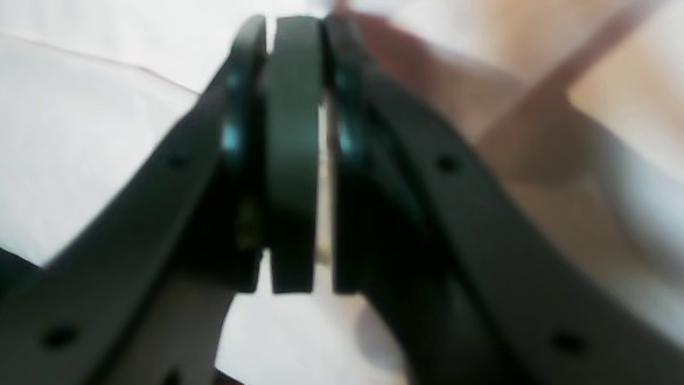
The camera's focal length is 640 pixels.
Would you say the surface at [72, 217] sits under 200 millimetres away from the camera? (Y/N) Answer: N
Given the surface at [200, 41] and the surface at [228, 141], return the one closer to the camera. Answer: The nearer one is the surface at [228, 141].
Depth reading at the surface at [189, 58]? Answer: 215 millimetres or so.
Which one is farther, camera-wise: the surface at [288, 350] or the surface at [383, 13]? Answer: It's the surface at [288, 350].
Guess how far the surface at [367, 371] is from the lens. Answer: Somewhere near 211 millimetres.
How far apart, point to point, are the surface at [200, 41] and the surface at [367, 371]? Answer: Around 120 millimetres, point to point.
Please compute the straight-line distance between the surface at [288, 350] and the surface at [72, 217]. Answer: roughly 138 millimetres
